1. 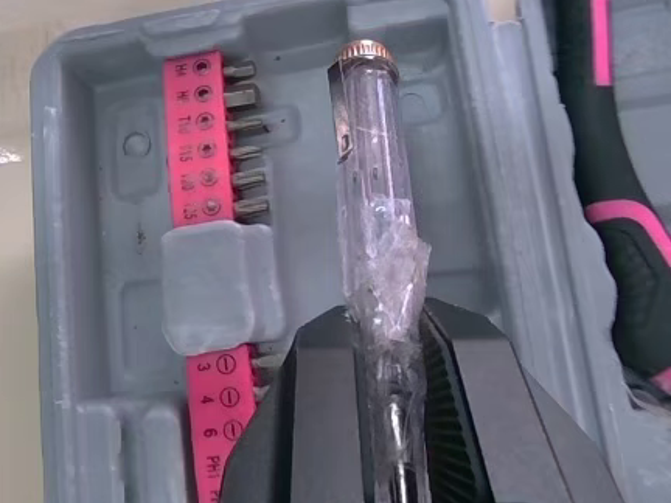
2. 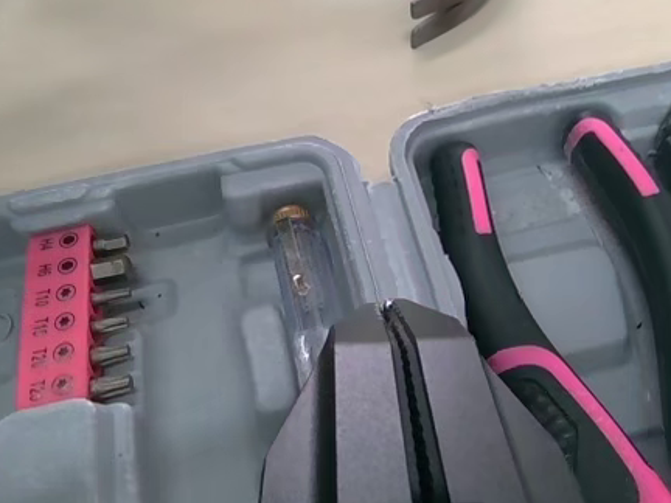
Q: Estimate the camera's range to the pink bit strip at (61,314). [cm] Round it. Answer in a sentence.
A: The camera is separated from the pink bit strip at (61,314) by 14cm.
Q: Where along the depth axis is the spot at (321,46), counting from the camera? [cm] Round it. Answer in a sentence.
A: The spot at (321,46) is at a depth of 21cm.
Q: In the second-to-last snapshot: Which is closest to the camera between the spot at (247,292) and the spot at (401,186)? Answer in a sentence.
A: Between the spot at (247,292) and the spot at (401,186), the one closer to the camera is the spot at (401,186).
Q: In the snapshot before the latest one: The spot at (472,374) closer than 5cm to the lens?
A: No.
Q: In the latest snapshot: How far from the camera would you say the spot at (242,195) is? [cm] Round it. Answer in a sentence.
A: As far as I can tell, the spot at (242,195) is 16cm from the camera.
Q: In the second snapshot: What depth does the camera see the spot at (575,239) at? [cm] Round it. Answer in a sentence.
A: The distance from the camera to the spot at (575,239) is 15cm.
